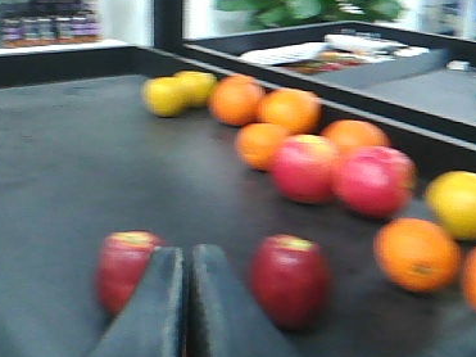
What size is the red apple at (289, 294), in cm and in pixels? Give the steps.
Physical size: about 8.6 cm
Opposite edges: (289, 235), (289, 329)
Size in pixels = 329 - 235 = 94 px
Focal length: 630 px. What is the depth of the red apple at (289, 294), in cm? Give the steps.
Depth = focal length * physical size / size in pixels = 630 * 8.6 / 94 = 57.6 cm
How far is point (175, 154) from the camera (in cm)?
105.2
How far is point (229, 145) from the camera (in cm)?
111.5
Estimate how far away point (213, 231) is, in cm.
79.3
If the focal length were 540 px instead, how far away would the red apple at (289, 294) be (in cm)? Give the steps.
Depth = focal length * physical size / size in pixels = 540 * 8.6 / 94 = 49.4 cm
